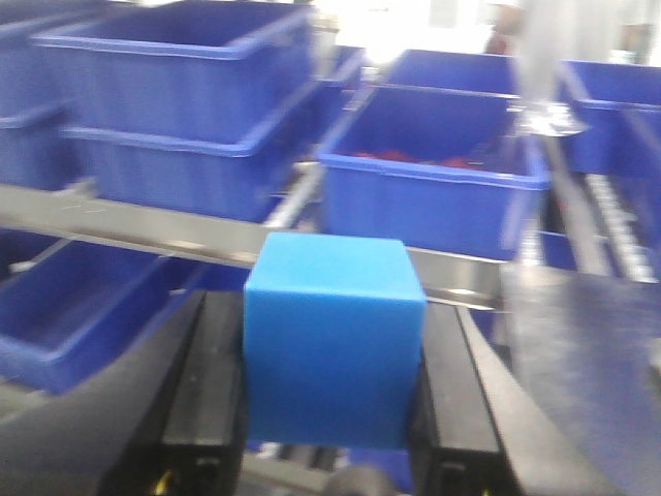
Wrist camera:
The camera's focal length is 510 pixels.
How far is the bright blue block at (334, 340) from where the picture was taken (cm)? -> That's 9.8cm.
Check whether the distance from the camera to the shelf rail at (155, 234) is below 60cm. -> no
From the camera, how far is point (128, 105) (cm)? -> I'd say 89.4cm.
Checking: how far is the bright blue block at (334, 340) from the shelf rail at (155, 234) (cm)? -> Looks like 92.2cm.
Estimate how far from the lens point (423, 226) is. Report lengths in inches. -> Estimated at 32.7in.
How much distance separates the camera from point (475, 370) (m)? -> Around 0.094m.
